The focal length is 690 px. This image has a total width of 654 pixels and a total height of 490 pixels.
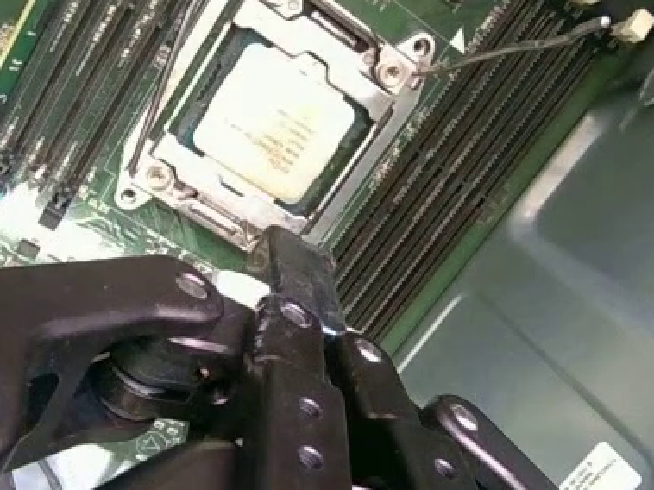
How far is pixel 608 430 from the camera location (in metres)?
0.176

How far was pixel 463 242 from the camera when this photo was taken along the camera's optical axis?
0.870 ft

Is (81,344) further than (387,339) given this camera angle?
No

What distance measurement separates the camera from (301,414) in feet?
0.302

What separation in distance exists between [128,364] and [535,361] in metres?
0.142

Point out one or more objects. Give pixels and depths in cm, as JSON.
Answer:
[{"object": "cpu", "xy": [275, 130], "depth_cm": 23.0}]

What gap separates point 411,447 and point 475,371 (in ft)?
0.450

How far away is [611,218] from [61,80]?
178mm

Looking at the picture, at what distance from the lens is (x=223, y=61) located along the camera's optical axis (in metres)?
0.223

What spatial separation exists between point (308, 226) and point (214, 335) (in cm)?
13.3

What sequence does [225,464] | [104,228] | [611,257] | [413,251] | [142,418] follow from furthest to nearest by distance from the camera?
[413,251]
[104,228]
[611,257]
[142,418]
[225,464]

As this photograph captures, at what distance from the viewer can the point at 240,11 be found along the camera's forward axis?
0.218 metres

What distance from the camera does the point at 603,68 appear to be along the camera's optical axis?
9.94 inches

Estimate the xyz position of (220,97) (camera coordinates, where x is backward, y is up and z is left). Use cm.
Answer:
(-22.3, 4.8, 3.5)

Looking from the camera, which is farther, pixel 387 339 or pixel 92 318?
pixel 387 339

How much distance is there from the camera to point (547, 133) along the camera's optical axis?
0.257 metres

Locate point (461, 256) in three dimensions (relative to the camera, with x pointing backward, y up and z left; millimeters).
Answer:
(-267, -5, -50)

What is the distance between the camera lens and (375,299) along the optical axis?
263 mm
